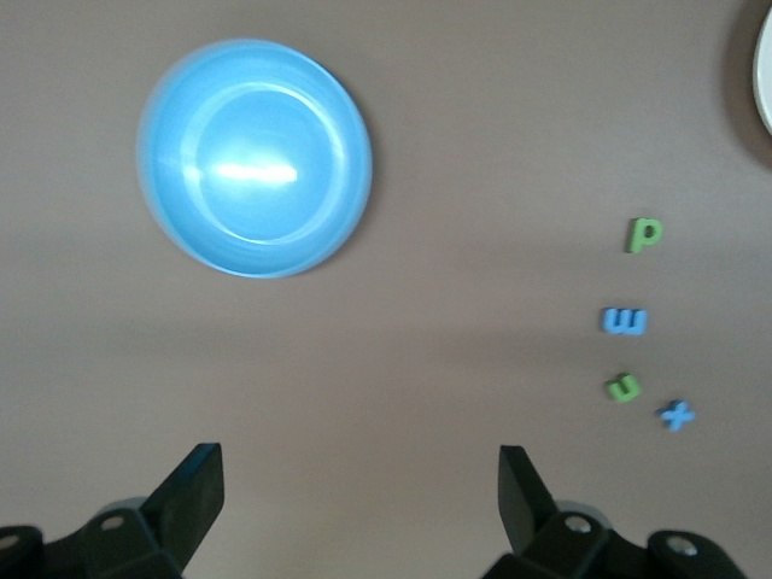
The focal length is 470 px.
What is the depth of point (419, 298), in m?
0.446
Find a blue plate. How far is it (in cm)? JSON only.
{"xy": [256, 157], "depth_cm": 42.0}
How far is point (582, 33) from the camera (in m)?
0.400
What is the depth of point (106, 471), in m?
0.487
